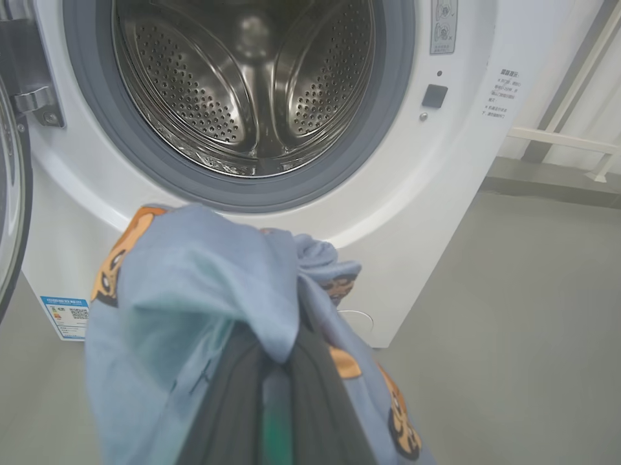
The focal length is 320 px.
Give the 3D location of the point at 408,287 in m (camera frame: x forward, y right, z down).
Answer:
(0.501, 0.151, 0.087)

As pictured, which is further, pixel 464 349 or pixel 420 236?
pixel 464 349

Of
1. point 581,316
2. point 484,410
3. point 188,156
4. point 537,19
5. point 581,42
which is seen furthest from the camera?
point 581,42

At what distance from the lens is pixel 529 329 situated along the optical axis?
0.743 metres

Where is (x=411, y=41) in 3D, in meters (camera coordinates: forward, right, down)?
(0.317, 0.096, -0.183)

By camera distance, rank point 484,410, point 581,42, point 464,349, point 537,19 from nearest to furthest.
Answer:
point 537,19, point 484,410, point 464,349, point 581,42

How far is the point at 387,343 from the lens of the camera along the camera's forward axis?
0.591 meters

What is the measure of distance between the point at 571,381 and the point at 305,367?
822mm

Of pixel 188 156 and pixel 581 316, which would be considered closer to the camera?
pixel 188 156

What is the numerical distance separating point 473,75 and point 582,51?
1415 mm

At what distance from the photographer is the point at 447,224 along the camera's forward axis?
433 millimetres

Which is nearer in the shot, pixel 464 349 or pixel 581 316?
pixel 464 349

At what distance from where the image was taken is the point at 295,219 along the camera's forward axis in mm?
419

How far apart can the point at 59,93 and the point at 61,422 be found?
441 millimetres

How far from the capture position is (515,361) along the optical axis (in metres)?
0.660

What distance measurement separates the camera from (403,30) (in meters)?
0.309

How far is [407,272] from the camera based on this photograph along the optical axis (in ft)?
1.570

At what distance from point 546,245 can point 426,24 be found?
1028mm

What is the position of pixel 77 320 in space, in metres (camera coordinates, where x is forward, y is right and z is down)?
(0.454, -0.361, 0.137)

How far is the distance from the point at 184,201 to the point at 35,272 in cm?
23.7

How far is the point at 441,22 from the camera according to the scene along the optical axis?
1.021 ft

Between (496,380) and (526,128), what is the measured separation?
119.7 cm

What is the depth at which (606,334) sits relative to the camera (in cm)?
77.6
